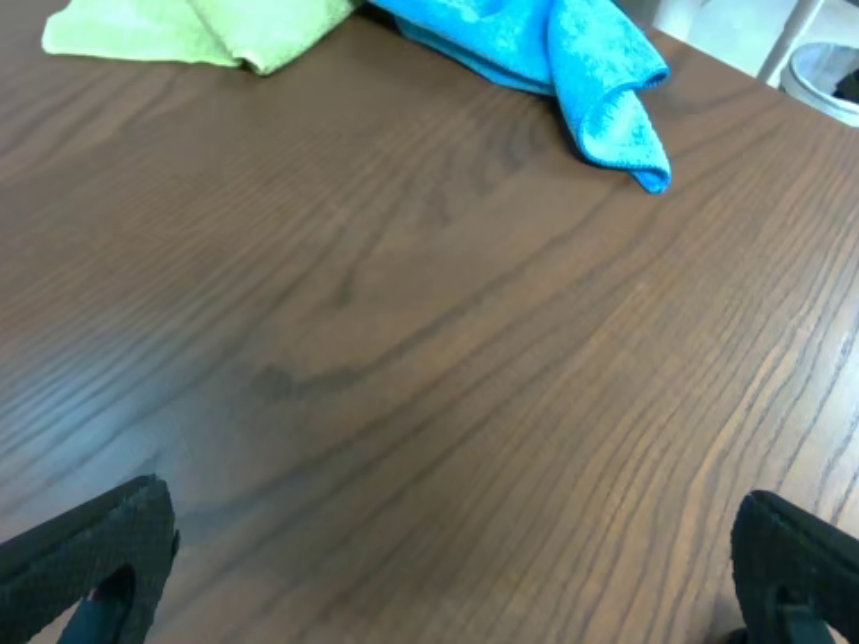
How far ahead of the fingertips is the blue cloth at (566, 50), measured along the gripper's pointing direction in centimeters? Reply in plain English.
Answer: To be level with the blue cloth at (566, 50), the gripper must still advance 30.8 cm.
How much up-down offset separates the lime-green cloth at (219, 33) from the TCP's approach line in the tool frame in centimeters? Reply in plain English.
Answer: To line the gripper up with the lime-green cloth at (219, 33) in its own frame, it must move 8.5 cm up.
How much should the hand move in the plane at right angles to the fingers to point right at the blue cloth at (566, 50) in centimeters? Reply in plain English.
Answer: The in-plane displacement between the gripper axis and the blue cloth at (566, 50) amounts to 6.6 cm to the right and 7.4 cm up.
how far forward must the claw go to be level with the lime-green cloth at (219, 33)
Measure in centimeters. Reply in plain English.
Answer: The axial distance from the jaws to the lime-green cloth at (219, 33) is 33.0 cm.
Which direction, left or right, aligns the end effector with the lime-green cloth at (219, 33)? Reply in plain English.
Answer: The lime-green cloth at (219, 33) lies to the gripper's left.
